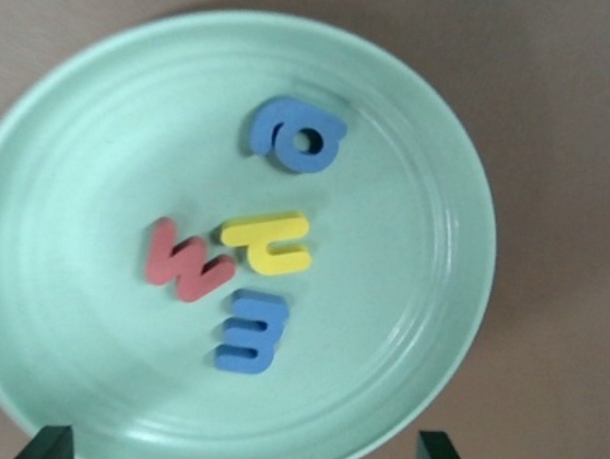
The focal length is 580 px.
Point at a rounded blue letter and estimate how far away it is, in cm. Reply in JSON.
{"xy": [296, 133], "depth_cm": 21.4}
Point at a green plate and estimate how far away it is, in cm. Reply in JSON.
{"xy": [56, 249], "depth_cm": 21.8}
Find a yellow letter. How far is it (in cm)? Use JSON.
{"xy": [268, 246], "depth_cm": 23.0}
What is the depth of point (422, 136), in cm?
21.3
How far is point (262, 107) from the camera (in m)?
0.209
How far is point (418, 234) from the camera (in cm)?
23.6
